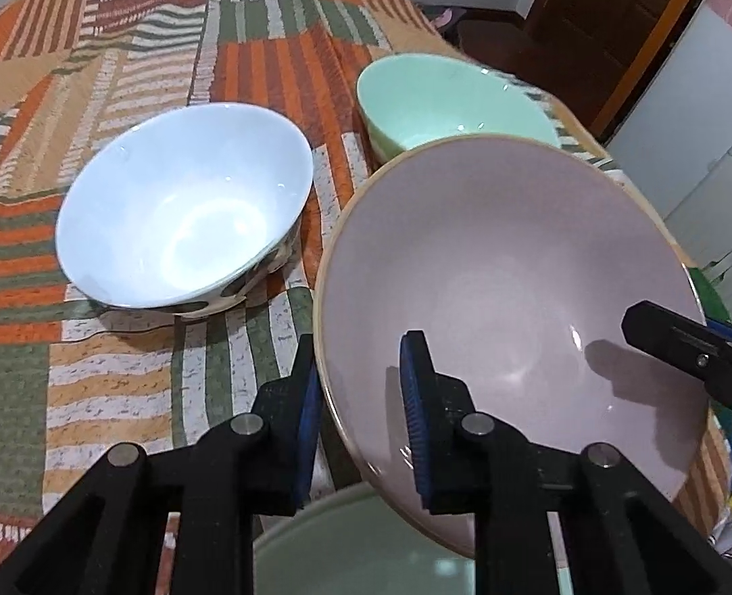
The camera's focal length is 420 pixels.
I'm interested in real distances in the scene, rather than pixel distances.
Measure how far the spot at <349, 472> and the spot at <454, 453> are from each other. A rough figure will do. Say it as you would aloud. ten centimetres
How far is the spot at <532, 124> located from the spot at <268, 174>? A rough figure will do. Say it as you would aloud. nineteen centimetres
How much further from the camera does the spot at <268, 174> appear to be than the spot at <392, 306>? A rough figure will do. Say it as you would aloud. eight centimetres
